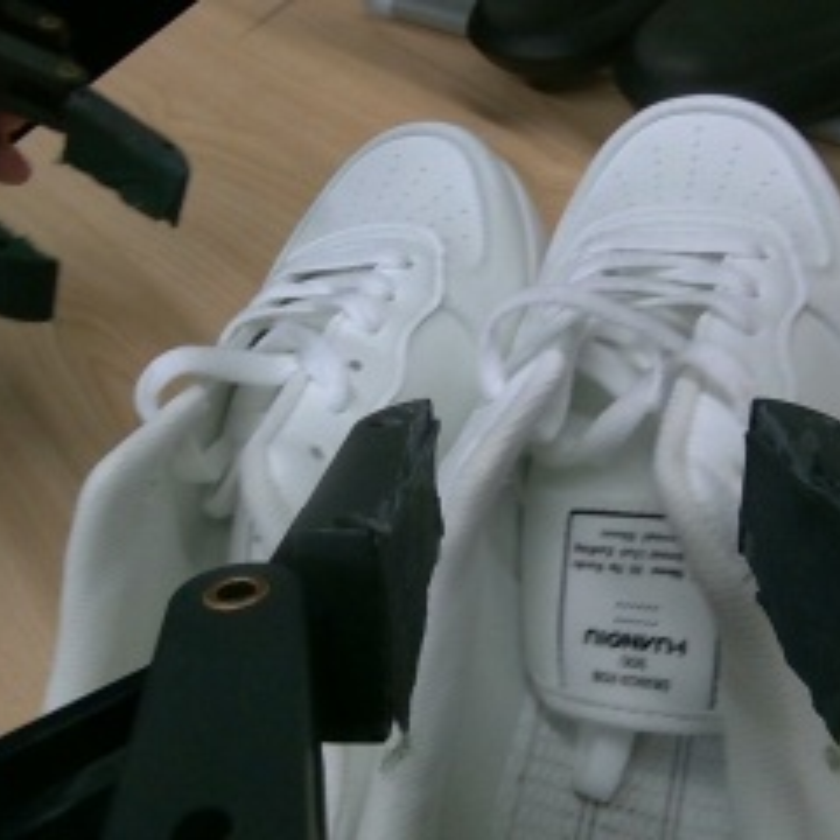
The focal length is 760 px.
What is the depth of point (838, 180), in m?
0.28
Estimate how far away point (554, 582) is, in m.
0.16
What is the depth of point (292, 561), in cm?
7.1
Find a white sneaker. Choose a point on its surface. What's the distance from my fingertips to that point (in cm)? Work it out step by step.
Where the fingertips would meet: pixel (590, 463), depth ≈ 11.2 cm
White sneaker: pixel (411, 253), depth ≈ 21.9 cm
Forward = object depth − fingertip depth = 21.9 − 11.2 = 10.7 cm
Right of the fingertips ≈ -4.3 cm
Down from the fingertips ≈ -5.4 cm
Total distance = √(forward² + right² + down²) = √(10.7² + (-4.3)² + (-5.4)²) = 12.7 cm
